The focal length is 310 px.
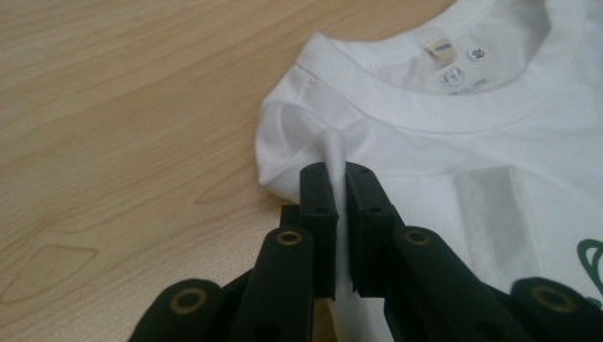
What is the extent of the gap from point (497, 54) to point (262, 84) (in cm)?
12.5

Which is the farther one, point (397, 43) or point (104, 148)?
point (397, 43)

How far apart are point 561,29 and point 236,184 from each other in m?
0.192

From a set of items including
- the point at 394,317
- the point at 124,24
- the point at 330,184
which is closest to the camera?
the point at 394,317

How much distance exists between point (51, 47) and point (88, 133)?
57mm

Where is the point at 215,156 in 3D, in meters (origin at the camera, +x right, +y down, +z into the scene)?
(-0.036, -0.006, 0.129)

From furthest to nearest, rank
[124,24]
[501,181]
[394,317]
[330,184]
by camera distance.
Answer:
[124,24]
[501,181]
[330,184]
[394,317]

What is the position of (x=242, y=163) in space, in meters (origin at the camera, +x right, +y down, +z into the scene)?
(-0.024, -0.003, 0.126)

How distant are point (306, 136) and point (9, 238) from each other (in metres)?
0.113

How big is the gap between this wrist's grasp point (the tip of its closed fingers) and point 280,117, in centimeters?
3.4

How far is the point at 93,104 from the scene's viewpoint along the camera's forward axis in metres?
0.136

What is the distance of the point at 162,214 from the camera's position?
117 millimetres

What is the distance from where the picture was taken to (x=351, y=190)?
0.283 feet

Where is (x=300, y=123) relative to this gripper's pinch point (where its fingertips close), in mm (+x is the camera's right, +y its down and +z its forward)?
(-10, -25, 2)

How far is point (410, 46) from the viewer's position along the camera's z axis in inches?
6.33

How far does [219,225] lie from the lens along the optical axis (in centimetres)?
11.6

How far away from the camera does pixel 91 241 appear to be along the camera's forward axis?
4.37 inches

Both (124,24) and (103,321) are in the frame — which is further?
(124,24)

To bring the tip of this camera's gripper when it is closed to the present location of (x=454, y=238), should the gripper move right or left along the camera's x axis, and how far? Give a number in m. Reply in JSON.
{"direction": "right", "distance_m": 0.040}

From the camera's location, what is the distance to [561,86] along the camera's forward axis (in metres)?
0.151

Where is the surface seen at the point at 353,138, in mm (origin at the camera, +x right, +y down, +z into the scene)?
(20, -12, 117)

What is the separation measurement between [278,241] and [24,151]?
0.123 m

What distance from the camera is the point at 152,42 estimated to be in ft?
0.504

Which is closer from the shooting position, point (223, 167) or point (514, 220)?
point (514, 220)

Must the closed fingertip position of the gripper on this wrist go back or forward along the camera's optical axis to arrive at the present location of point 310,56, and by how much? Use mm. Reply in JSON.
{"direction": "forward", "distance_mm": 26}

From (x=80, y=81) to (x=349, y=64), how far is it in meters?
0.124

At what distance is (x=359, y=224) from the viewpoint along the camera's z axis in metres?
0.077
